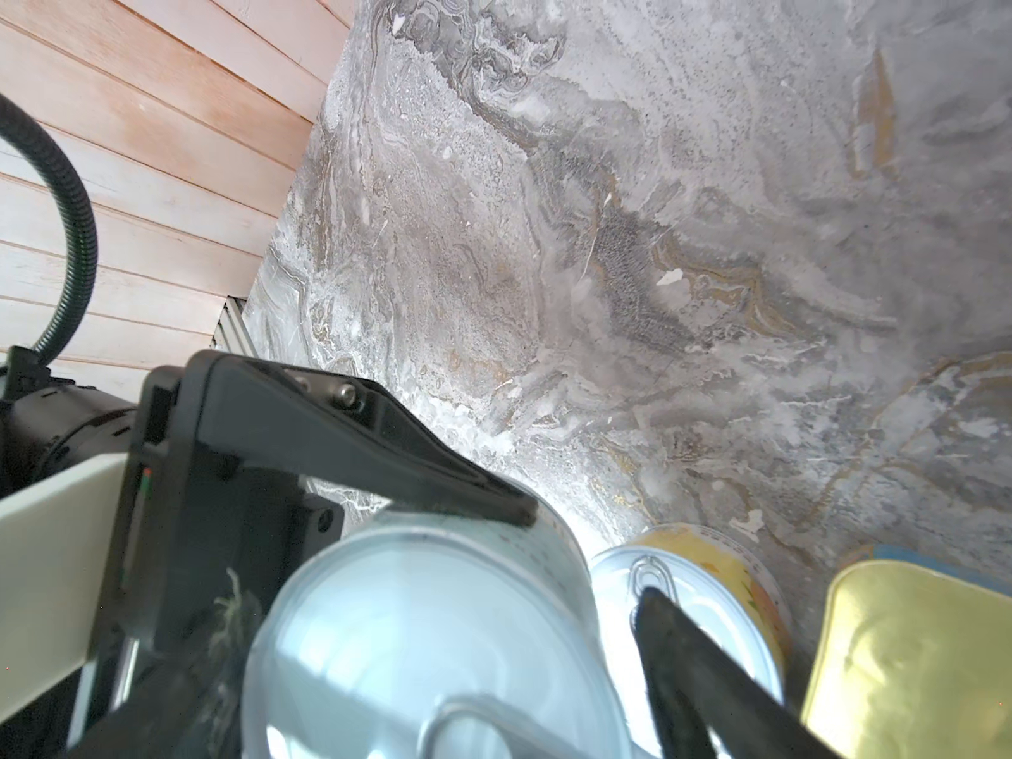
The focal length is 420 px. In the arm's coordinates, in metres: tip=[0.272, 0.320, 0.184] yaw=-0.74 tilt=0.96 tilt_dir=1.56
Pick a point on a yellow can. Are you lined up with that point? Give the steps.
Yellow can: pixel (693, 541)
Going straight down, the gripper lands at: (620, 542)
Error right in the image ≈ 0.021 m
Error up in the image ≈ -0.001 m
Image right, in the arm's axes = (cos(yaw), sin(yaw)) = (cos(-0.74), sin(-0.74)) = (0.738, -0.674)
Image up, in the arm's axes = (-sin(yaw), cos(yaw)) = (0.674, 0.738)
Move = error right * image right + error up * image up = 0.021 * (0.738, -0.674) + (-0.001) * (0.674, 0.738) = (0.015, -0.015) m
Target = tip + move = (0.272, 0.320) + (0.015, -0.015) = (0.287, 0.305) m
Distance to move = sqrt(0.015^2 + (-0.015)^2) = 0.021 m
Lined up (within 0.02 m)? 0.021 >= 0.02, so no
